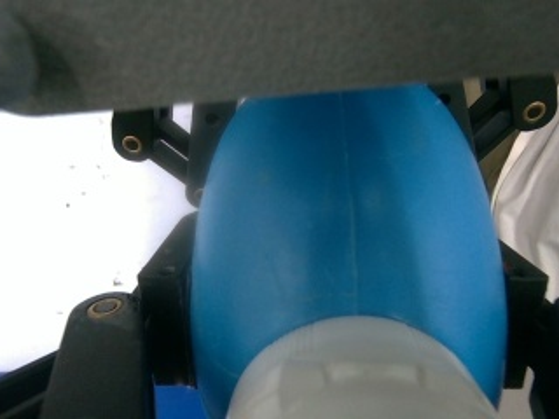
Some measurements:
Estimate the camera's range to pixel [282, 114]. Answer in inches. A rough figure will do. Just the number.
3
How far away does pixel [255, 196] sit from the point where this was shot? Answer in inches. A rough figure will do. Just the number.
3
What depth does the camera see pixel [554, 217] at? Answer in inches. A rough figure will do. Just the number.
14
